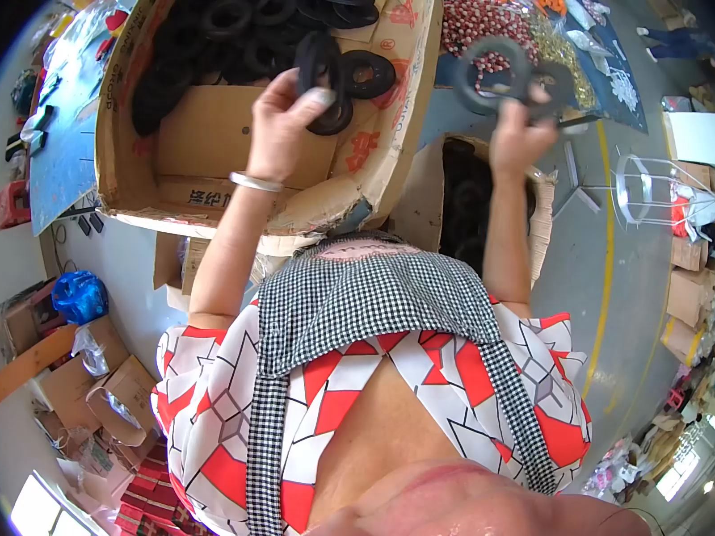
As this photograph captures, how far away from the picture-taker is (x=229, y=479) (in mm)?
127

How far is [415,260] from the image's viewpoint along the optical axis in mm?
260

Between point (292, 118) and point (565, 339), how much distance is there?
363 millimetres

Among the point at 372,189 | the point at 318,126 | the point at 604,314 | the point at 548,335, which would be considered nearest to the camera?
the point at 548,335

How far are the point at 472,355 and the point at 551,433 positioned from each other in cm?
9.5

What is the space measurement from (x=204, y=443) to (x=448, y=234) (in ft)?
2.493

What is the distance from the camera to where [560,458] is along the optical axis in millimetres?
129

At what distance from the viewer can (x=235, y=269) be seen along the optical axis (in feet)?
0.984

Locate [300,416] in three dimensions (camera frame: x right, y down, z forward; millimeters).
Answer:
(-39, 97, 161)

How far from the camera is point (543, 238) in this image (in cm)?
67.2

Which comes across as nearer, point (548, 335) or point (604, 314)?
point (548, 335)

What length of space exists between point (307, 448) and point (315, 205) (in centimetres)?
39.3

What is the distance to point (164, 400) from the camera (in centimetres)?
18.0

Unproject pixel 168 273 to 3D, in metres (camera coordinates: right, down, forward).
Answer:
(-0.876, 0.008, 1.067)

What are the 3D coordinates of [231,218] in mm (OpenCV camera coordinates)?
(-139, -56, 280)

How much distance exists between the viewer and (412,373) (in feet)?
0.613

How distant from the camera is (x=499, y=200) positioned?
298 millimetres

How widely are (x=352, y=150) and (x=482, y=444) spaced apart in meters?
0.598

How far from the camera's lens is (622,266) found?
1.439 metres

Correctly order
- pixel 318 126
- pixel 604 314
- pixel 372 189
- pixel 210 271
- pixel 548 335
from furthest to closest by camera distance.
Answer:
1. pixel 604 314
2. pixel 318 126
3. pixel 372 189
4. pixel 210 271
5. pixel 548 335

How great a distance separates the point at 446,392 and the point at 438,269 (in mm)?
116

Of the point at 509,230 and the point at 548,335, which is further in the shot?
the point at 509,230
